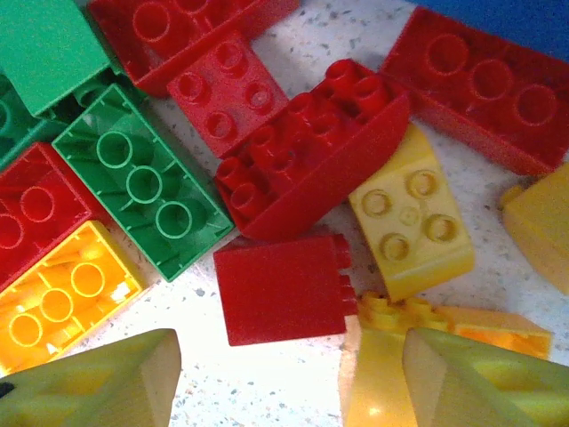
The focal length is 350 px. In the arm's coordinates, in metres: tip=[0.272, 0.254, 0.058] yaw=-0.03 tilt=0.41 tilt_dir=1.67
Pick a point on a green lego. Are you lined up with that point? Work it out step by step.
Green lego: at (153, 187)
Going straight down, the gripper lands at: (293, 324)
Offset right in the picture: about -0.051 m
Offset up in the picture: about 0.044 m
Picture right, in the arm's axes = (cos(yaw), sin(yaw)) = (cos(-0.03), sin(-0.03)) = (1.000, -0.030)
Picture up, in the arm's axes = (-sin(yaw), cos(yaw)) = (0.030, 1.000)
Move = offset right * picture right + offset up * picture up = -0.051 * (1.000, -0.030) + 0.044 * (0.030, 1.000) = (-0.050, 0.046) m
New position = tip + move = (0.272, 0.254) + (-0.050, 0.046) = (0.222, 0.300) m
Distance to move = sqrt((-0.050)^2 + 0.046^2) = 0.068 m
Lined up (within 0.02 m)? 0.068 >= 0.02, so no
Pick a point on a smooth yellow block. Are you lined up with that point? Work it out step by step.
Smooth yellow block: at (536, 215)
Going straight down, the gripper lands at: (293, 324)
Offset right in the picture: about 0.080 m
Offset up in the picture: about 0.033 m
Picture right, in the arm's axes = (cos(yaw), sin(yaw)) = (cos(-0.03), sin(-0.03)) = (1.000, -0.030)
Picture up, in the arm's axes = (-sin(yaw), cos(yaw)) = (0.030, 1.000)
Move = offset right * picture right + offset up * picture up = 0.080 * (1.000, -0.030) + 0.033 * (0.030, 1.000) = (0.081, 0.031) m
New position = tip + move = (0.272, 0.254) + (0.081, 0.031) = (0.353, 0.285) m
Distance to move = sqrt(0.081^2 + 0.031^2) = 0.087 m
Lined up (within 0.02 m)? 0.087 >= 0.02, so no
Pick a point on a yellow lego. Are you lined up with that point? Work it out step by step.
Yellow lego: at (405, 209)
Going straight down, the gripper lands at: (293, 324)
Offset right in the picture: about 0.037 m
Offset up in the picture: about 0.036 m
Picture right, in the arm's axes = (cos(yaw), sin(yaw)) = (cos(-0.03), sin(-0.03)) = (1.000, -0.030)
Picture up, in the arm's axes = (-sin(yaw), cos(yaw)) = (0.030, 1.000)
Move = offset right * picture right + offset up * picture up = 0.037 * (1.000, -0.030) + 0.036 * (0.030, 1.000) = (0.038, 0.035) m
New position = tip + move = (0.272, 0.254) + (0.038, 0.035) = (0.310, 0.289) m
Distance to move = sqrt(0.038^2 + 0.035^2) = 0.052 m
Lined up (within 0.02 m)? 0.052 >= 0.02, so no
